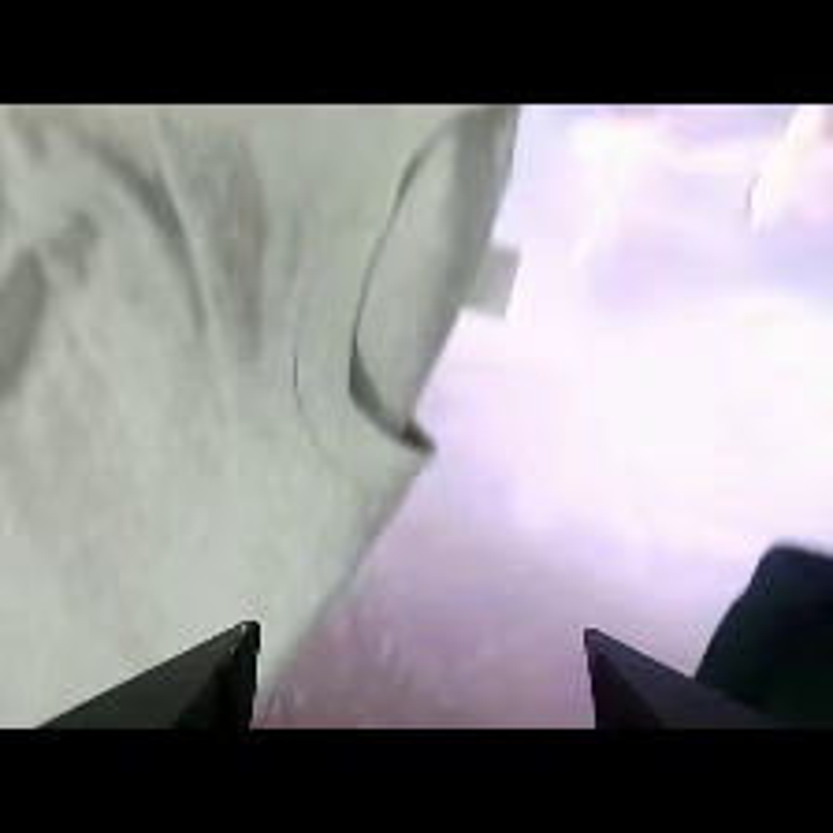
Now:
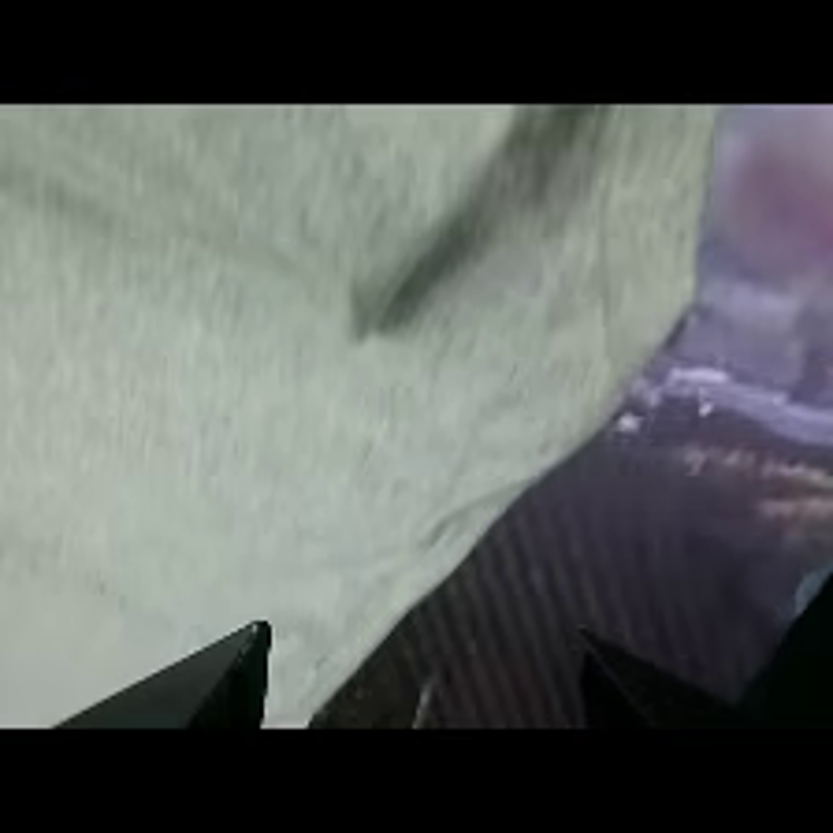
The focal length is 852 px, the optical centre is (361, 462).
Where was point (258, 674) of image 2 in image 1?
on the gripper
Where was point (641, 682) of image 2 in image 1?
on the gripper
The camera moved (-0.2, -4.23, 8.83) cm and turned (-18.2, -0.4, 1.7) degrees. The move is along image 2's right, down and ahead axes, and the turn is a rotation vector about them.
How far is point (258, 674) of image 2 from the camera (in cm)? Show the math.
Same point in image 1: it moves with the camera, so can't triangulate
Estimated depth ≈ 18.7 cm
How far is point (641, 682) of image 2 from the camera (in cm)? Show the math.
Same point in image 1: it moves with the camera, so can't triangulate
Estimated depth ≈ 15.7 cm
